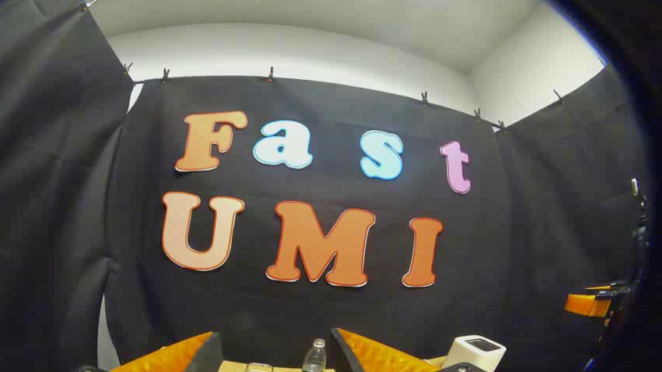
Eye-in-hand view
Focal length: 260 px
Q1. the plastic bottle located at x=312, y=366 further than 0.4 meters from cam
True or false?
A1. True.

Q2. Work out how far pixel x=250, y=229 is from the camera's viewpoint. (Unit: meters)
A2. 0.767 meters.

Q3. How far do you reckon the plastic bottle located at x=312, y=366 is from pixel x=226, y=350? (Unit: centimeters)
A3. 39.4 centimeters.

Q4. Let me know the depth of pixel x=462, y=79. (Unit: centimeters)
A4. 153.3 centimeters.

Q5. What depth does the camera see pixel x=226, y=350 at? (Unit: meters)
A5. 0.660 meters.

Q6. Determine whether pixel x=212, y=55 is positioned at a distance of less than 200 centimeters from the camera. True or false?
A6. True.

